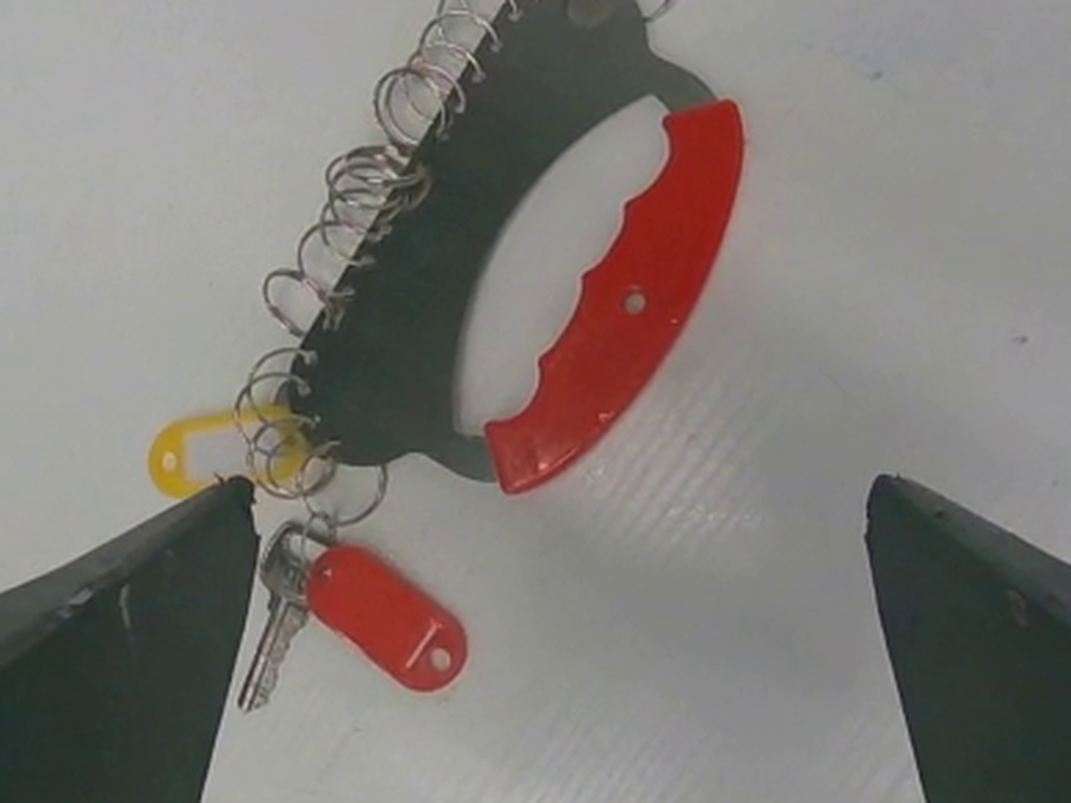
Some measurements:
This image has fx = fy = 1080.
In a horizontally flipped copy of this photo, which side would the red tag at (x=360, y=594) be on compared with the red curved clip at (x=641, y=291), right or left?
right

Would denying that the red tag at (x=360, y=594) is to the left of the red curved clip be a mistake?
yes

Tapping the yellow tag at (x=194, y=451) on its left edge sends it which way, away from the centre or toward the centre of the image?
toward the centre

